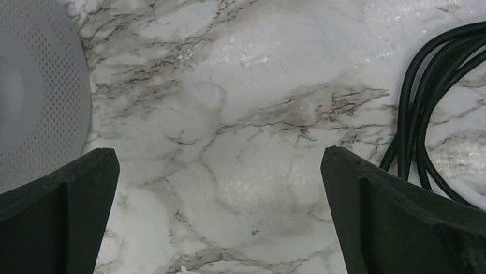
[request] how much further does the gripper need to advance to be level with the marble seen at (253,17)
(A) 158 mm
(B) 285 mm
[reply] (A) 158 mm
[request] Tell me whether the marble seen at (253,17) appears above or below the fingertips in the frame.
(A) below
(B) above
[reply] (B) above
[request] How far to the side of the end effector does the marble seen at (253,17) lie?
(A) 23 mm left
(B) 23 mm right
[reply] (B) 23 mm right
